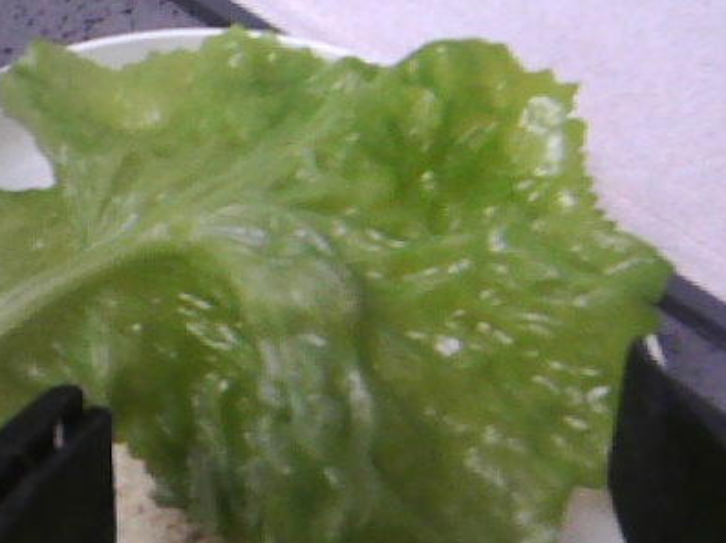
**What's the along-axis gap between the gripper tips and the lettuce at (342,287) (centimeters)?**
approximately 2.9 centimeters

